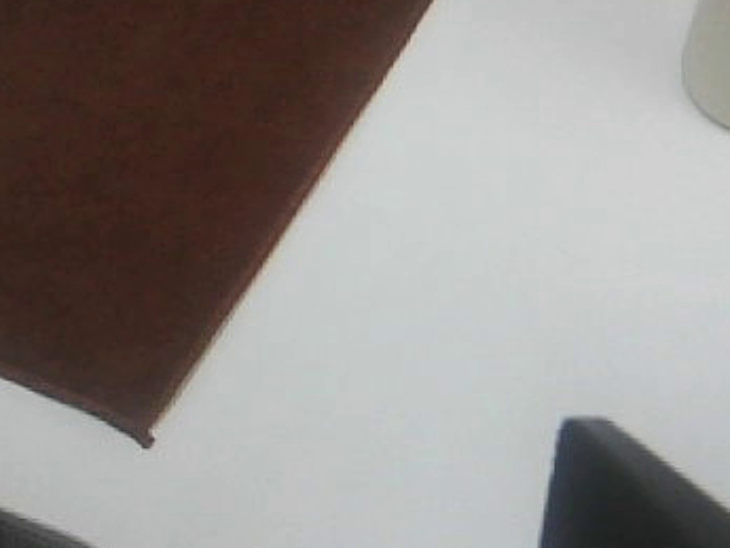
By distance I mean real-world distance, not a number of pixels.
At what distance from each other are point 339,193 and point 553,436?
11.9 cm

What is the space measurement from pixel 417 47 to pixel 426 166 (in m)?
0.06

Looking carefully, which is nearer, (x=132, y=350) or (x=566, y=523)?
(x=566, y=523)

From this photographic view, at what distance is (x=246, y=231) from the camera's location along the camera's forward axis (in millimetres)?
396

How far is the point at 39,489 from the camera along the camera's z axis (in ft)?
1.12

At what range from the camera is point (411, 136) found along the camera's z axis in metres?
0.42

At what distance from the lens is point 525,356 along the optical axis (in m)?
0.38

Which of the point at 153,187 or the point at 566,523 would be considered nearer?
the point at 566,523

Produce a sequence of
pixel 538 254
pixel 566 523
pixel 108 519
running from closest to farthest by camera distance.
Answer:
pixel 566 523 → pixel 108 519 → pixel 538 254

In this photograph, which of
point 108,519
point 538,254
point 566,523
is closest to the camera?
point 566,523

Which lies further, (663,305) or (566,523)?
(663,305)

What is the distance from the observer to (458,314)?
1.260 feet

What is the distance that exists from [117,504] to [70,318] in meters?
0.07

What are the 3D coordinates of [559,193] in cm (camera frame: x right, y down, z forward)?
(7.4, -3.1, 41.3)

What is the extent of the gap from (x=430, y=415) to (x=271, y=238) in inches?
3.51

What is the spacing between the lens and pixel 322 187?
1.340ft

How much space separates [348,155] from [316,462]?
0.13 metres

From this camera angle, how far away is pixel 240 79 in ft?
1.42

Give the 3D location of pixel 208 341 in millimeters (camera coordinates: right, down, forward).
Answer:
(-55, 24, 372)

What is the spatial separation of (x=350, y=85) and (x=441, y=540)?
0.615 feet

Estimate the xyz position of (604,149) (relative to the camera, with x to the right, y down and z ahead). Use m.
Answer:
(0.093, -0.049, 0.425)

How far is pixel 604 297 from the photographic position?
391 millimetres

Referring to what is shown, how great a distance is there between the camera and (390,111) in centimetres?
42.9
